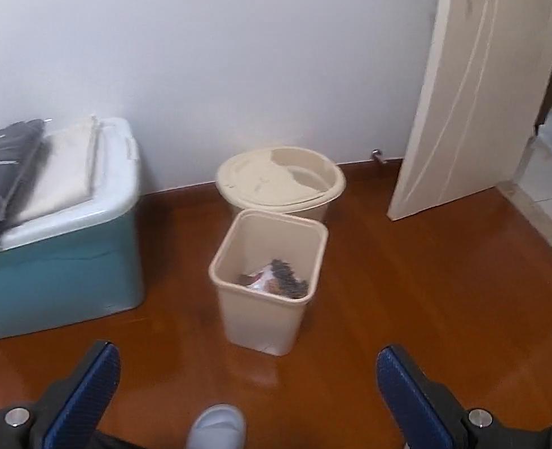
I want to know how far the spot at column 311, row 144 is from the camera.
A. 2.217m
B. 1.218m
B
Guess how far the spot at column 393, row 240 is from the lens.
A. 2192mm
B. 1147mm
B
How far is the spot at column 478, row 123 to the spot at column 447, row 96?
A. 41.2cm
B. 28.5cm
B
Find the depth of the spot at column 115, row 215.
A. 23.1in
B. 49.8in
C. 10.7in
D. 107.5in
A
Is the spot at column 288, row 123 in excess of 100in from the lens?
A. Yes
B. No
B
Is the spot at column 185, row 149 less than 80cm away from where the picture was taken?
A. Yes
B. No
B
